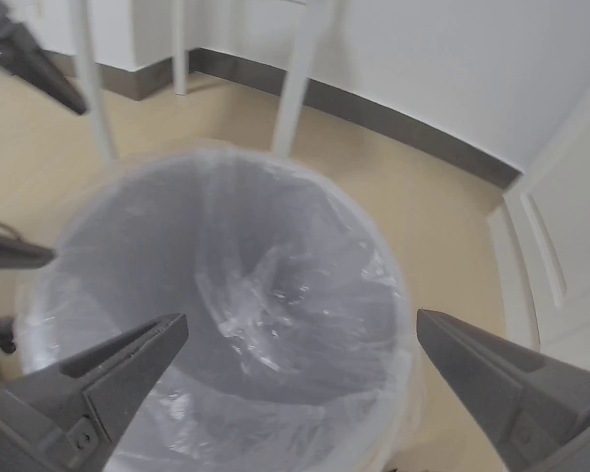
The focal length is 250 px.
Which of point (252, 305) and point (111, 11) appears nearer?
point (252, 305)

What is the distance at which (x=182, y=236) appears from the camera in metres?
0.226

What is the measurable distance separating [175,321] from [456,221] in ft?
2.205

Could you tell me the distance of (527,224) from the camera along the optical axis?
426 mm

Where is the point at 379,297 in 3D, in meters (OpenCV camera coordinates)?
(0.055, 0.041, 0.160)

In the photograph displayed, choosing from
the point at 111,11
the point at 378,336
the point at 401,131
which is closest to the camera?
the point at 378,336

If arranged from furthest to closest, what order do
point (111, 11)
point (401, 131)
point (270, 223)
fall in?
point (401, 131) → point (111, 11) → point (270, 223)

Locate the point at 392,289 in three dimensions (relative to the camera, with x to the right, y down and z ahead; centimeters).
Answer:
(6.4, 3.6, 16.0)

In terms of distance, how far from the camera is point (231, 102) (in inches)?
26.61

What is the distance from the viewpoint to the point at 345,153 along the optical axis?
63.6cm

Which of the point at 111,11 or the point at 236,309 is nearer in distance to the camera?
the point at 236,309

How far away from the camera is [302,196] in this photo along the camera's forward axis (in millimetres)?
211

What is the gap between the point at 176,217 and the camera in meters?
0.215

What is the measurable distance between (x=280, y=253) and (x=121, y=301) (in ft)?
0.471

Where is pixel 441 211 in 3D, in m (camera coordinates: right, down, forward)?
(0.377, -0.053, 0.586)

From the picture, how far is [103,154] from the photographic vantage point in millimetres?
394

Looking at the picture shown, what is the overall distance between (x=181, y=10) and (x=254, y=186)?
613mm

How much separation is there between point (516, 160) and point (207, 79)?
1.097 metres

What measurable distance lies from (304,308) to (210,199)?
128mm

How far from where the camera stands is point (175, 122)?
1.865 feet

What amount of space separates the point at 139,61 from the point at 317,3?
0.594 metres

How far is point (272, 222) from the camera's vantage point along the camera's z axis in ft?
0.764

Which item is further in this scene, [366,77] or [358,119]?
[358,119]
